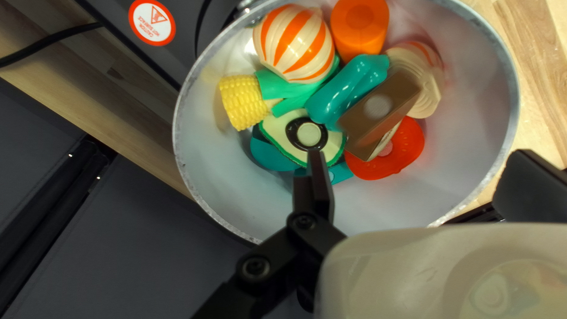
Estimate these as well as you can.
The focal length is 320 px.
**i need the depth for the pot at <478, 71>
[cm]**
about 16.8 centimeters

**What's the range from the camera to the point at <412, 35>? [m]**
about 0.198 meters

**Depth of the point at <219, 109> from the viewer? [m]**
about 0.221 meters

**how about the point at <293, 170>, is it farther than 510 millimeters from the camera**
no

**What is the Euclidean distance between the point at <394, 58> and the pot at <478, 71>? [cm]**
about 4.6 centimeters

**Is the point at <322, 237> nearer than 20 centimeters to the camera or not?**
yes

